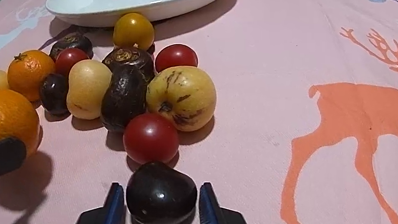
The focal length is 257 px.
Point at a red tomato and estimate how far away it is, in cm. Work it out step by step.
Pixel: (151, 138)
Edges: (123, 138), (179, 137)
Size in the image = sqrt((179 - 123)**2 + (138 - 137)**2) = 56 px
Real size ~ 3.0 cm
Depth = focal length * real size / size in the image = 257 * 3.0 / 56 = 13.8 cm
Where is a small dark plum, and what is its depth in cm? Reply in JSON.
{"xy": [160, 199], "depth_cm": 10.4}
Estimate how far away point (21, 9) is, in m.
0.402
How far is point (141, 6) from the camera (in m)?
0.214
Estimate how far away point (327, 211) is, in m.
0.109
